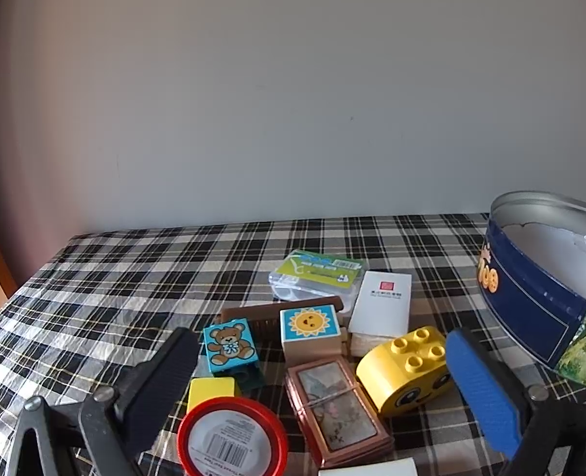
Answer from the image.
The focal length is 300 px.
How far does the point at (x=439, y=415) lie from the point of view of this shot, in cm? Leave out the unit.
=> 14.2
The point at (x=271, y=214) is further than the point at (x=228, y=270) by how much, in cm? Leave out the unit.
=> 10.8
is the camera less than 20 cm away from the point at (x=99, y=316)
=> No.
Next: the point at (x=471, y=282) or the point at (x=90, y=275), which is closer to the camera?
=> point at (x=471, y=282)
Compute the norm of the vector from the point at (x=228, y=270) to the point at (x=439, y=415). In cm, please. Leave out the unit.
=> 24.8
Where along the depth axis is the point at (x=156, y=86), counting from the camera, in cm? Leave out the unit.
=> 35.6
